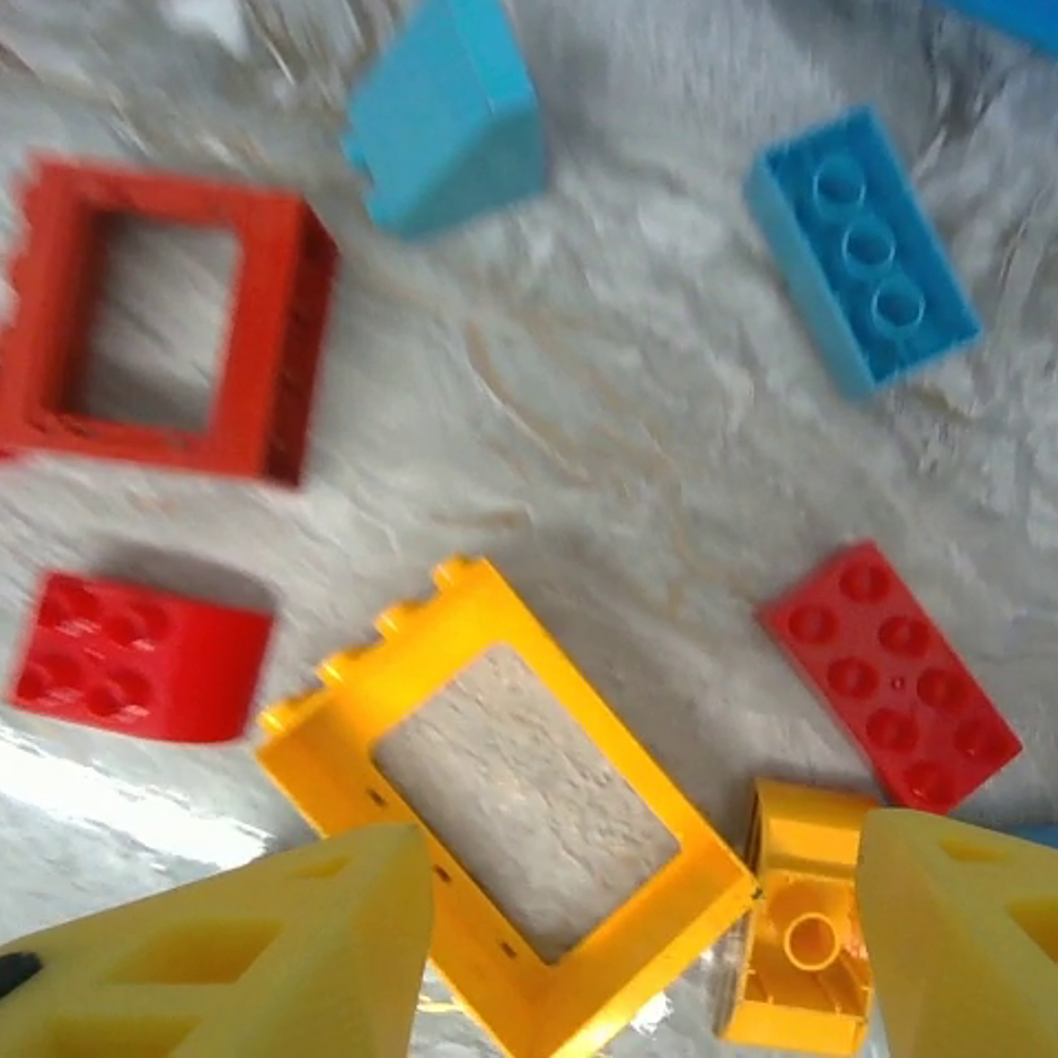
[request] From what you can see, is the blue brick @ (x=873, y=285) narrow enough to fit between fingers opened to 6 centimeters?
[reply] Yes.
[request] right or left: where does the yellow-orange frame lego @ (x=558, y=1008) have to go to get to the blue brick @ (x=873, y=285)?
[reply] right
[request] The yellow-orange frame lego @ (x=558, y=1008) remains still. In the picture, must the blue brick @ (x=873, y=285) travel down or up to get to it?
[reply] down
